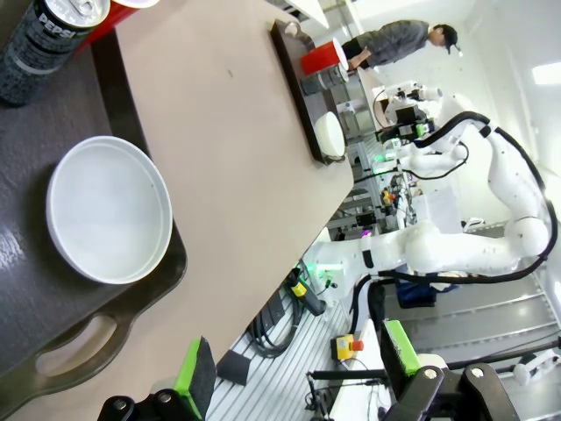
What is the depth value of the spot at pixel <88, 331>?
23cm
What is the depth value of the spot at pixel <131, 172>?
27cm
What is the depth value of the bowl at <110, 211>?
27cm
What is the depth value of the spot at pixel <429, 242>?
81cm
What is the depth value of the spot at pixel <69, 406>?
19cm
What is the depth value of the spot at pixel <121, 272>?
24cm
